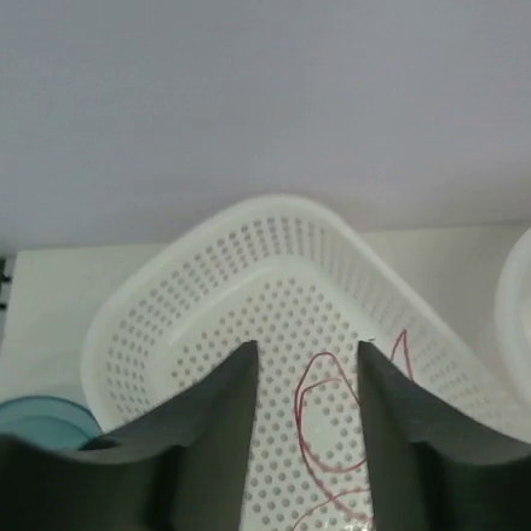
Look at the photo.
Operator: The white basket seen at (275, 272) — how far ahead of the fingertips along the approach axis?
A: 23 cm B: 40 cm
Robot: A
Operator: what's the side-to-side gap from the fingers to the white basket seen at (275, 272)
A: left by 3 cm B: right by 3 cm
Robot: A
